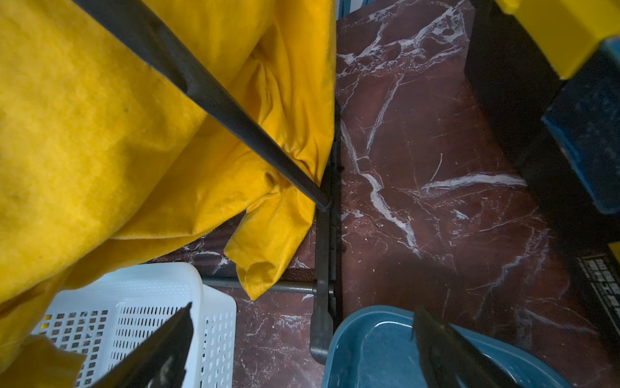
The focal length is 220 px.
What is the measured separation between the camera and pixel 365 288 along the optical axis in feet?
0.845

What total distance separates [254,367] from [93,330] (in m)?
0.299

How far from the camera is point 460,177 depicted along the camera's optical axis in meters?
0.254

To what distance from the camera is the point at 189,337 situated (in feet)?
0.304

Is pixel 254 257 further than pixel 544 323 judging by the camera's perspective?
Yes

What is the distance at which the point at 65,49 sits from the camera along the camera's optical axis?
0.075m

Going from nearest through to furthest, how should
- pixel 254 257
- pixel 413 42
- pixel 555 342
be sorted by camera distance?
pixel 555 342, pixel 254 257, pixel 413 42

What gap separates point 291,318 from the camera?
278mm

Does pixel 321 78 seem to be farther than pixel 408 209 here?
No

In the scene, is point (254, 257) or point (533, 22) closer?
point (533, 22)

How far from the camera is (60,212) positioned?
9.4 centimetres

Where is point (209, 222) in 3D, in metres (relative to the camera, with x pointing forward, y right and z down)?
(0.201, -0.092, 0.024)

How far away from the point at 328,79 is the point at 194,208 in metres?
0.159

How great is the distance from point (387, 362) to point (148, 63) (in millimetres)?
285

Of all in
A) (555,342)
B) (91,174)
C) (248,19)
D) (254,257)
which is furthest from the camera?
(254,257)

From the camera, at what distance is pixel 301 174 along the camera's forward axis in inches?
8.26

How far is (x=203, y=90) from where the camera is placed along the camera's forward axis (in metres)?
0.113

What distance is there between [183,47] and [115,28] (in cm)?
2.4

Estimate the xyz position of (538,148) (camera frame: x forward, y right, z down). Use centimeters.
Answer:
(17.9, 17.7, -3.3)

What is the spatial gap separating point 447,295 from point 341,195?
15.0 centimetres

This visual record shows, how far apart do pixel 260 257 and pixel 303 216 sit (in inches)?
3.01

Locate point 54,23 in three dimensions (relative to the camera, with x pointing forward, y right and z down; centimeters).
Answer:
(7.1, -8.6, -5.3)

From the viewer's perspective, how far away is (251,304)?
305 mm
